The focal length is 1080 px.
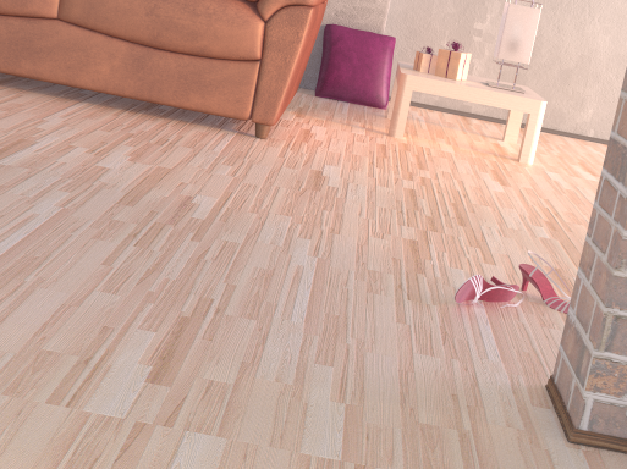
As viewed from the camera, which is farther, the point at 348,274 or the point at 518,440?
the point at 348,274

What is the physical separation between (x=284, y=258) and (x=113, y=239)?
0.33 metres

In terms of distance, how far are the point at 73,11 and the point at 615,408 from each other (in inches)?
91.6

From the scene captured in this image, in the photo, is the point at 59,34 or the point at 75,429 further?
the point at 59,34

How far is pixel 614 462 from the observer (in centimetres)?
148

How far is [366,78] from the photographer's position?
4.68 m

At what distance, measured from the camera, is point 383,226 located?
2.56 metres

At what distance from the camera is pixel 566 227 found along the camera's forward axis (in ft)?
9.70

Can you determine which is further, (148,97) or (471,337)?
(148,97)

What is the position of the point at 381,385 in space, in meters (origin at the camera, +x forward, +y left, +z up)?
(1.59, -0.10, -0.22)

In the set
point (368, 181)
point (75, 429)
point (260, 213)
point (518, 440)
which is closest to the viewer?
point (75, 429)

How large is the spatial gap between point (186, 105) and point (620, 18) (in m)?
2.46

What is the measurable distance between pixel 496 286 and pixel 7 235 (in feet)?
2.99

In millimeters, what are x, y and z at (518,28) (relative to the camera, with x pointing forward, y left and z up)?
(4017, -774, 775)

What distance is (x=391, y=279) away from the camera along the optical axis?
2.14m

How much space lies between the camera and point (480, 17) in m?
4.94

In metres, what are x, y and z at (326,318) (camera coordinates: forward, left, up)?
(1.84, -0.02, -0.14)

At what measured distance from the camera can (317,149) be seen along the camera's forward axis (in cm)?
341

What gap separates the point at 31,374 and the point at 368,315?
66 cm

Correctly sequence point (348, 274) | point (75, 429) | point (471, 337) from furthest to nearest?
point (348, 274) > point (471, 337) > point (75, 429)

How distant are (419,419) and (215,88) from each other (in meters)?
2.03

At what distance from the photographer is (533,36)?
13.2 feet

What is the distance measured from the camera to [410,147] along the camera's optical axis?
3.82 metres
